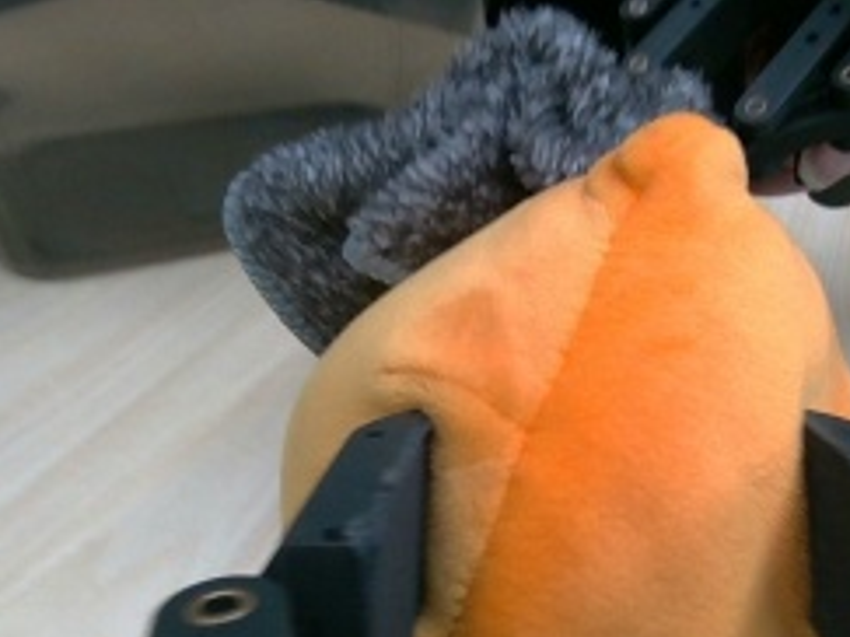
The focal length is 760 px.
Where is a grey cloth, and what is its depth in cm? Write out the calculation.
Pixel: (365, 197)
Edge pixels: (254, 277), (613, 53)
Span in pixels = √((613 - 254)² + (277 - 53)²) = 423 px
Real span ≈ 9.5 cm
Distance from the camera = focal length · real span / span in pixels = 760 · 9.5 / 423 = 17.1 cm
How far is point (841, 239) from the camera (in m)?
0.373
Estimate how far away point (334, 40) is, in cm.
27.3
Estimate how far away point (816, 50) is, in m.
0.175
